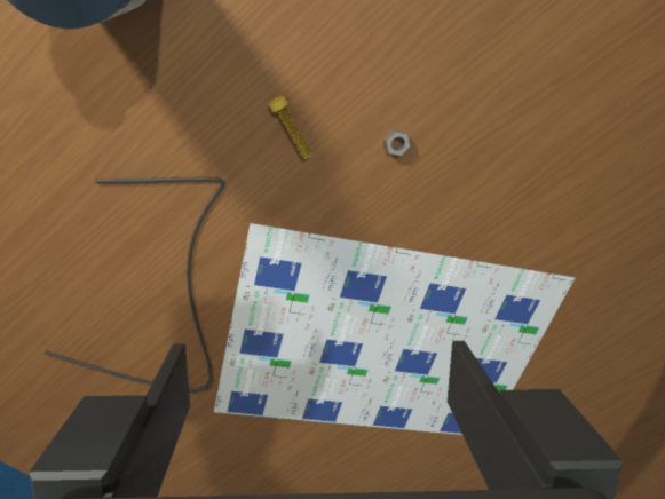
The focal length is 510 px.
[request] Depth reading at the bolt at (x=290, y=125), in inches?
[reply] 14.2in.
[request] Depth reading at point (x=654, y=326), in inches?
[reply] 20.2in.
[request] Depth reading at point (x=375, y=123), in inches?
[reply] 14.8in.
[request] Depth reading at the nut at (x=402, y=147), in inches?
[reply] 15.1in.
